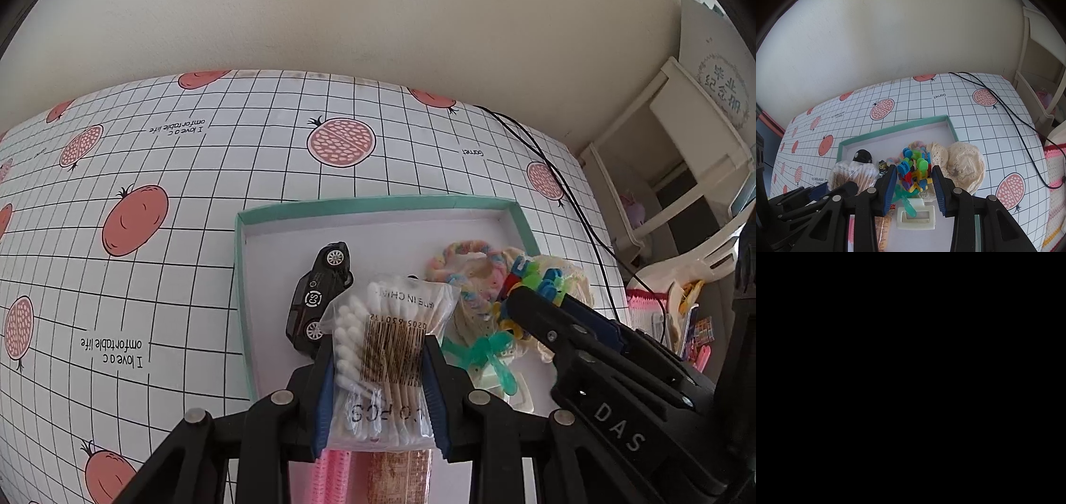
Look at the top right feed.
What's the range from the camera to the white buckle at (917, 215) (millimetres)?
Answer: Its depth is about 132 mm.
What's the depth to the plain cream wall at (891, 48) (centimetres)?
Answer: I'd say 29.7 cm.
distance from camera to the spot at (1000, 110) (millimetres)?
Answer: Close to 214 mm.
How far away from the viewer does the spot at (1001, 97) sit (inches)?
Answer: Looks like 9.1 in.
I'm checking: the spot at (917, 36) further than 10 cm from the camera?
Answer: yep
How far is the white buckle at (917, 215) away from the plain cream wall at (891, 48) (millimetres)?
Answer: About 423 mm apart.
